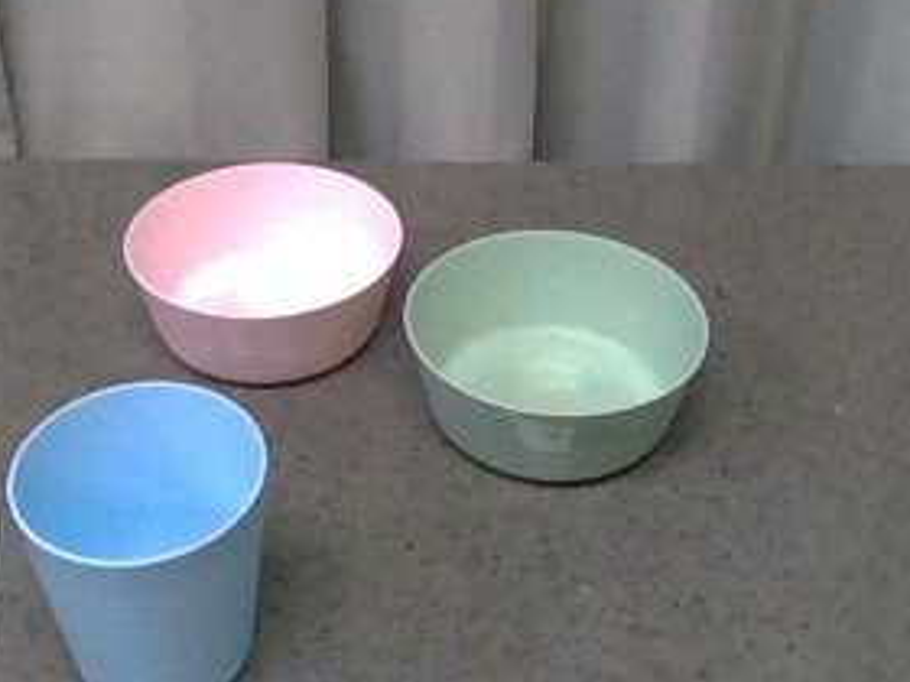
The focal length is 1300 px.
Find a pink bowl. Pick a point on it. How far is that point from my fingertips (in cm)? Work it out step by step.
Where the fingertips would meet: pixel (497, 471), depth ≈ 10.0 cm
Pink bowl: pixel (258, 264), depth ≈ 61.6 cm
Forward = object depth − fingertip depth = 61.6 − 10.0 = 51.6 cm
Right of the fingertips ≈ -7.3 cm
Down from the fingertips ≈ 1.7 cm
Distance = √(forward² + right² + down²) = √(51.6² + (-7.3)² + 1.7²) = 52.1 cm
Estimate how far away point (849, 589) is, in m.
0.45
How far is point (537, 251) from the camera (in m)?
0.56
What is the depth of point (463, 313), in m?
0.55
